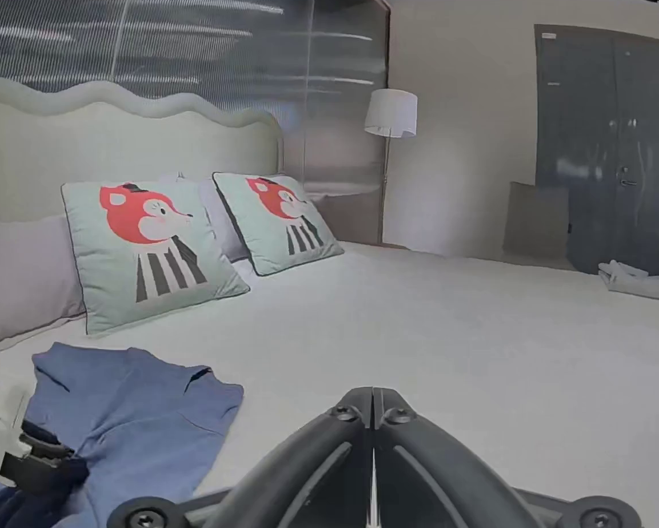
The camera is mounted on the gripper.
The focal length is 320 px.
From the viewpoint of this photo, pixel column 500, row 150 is 7.7 feet away.
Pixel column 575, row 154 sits 6.6 feet from the camera.
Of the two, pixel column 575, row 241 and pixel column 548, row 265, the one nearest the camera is pixel column 548, row 265.
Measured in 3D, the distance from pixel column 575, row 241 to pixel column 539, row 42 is 5.8 feet.
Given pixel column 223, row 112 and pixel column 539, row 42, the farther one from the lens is pixel column 539, row 42.
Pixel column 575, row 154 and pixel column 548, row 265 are 4.3 feet apart.
